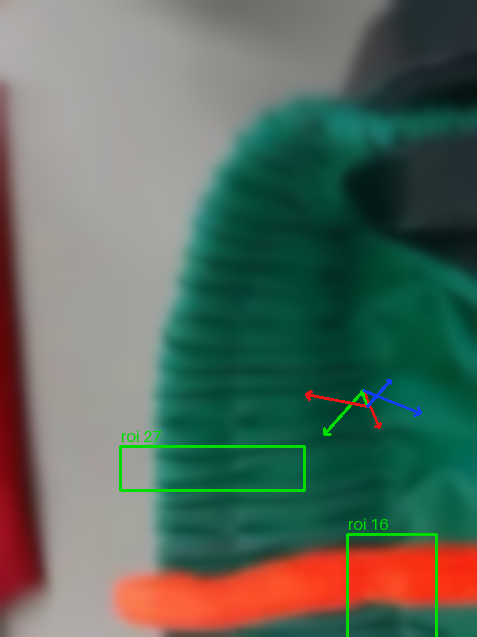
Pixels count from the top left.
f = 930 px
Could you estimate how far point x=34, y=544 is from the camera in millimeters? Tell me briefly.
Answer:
Roughly 298 mm from the viewpoint.
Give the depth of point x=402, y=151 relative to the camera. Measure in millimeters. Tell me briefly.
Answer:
About 73 mm.
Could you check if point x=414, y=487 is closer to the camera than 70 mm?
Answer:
no
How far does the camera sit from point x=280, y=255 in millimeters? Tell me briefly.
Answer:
The camera is 104 mm from point x=280, y=255.
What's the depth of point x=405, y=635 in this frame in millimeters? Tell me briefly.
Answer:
Close to 105 mm.
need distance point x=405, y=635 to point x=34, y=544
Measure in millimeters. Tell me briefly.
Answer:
Roughly 213 mm in a straight line.
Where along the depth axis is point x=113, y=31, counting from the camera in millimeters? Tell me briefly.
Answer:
291 mm from the camera.
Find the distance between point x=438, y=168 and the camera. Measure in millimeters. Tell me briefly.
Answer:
I'd say 69 mm.
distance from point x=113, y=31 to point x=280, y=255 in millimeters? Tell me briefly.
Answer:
approx 210 mm
